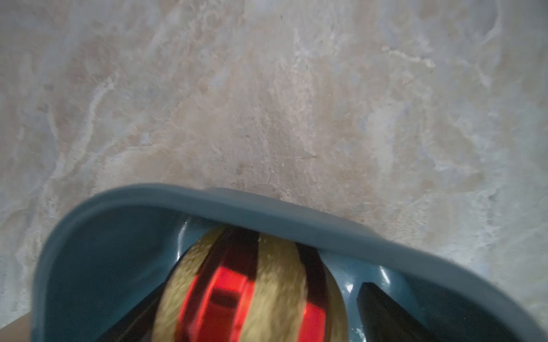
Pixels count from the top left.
[request] what is distance between pixel x=254, y=46 and pixel x=376, y=176
Answer in m. Reply in plain English.
[reply] It comes to 0.100 m.
[request] what is distance between pixel x=79, y=28 and pixel x=354, y=207
Answer in m. Reply in plain English.
[reply] It comes to 0.211 m.
[request] what is distance between pixel x=165, y=82 and pixel x=211, y=30
Answer in m. Reply in plain English.
[reply] It comes to 0.042 m.
[request] Now determine: pixel x=79, y=28 or pixel x=428, y=167, which is farther from the camera? Reply in plain English.
[reply] My answer is pixel x=79, y=28.
[request] What's the distance from my viewpoint to pixel x=376, y=176 (m)? Reply in plain English.
[reply] It's roughly 0.109 m from the lens.
[request] depth from camera for pixel x=165, y=82
Answer in m. Reply in plain English.
[reply] It's roughly 0.124 m from the lens.
[request] Camera distance of pixel x=354, y=207 (m)? Reply in plain English.
[reply] Looks like 0.113 m.
[request] Is distance camera to pixel x=211, y=30 smaller than 0.2 m?
[reply] Yes
